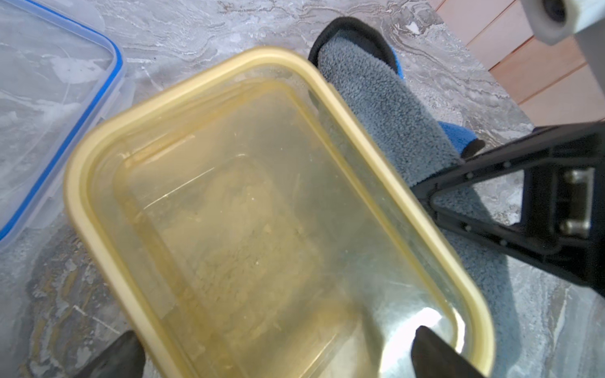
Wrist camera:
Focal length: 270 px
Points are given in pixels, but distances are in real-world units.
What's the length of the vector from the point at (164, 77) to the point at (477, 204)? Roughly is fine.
22 cm

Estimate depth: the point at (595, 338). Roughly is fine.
29 cm

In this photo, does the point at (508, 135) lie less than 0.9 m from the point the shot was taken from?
Yes

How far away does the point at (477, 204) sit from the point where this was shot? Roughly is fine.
16 cm

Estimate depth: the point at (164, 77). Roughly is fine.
19 cm

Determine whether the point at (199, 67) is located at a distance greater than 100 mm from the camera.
Yes

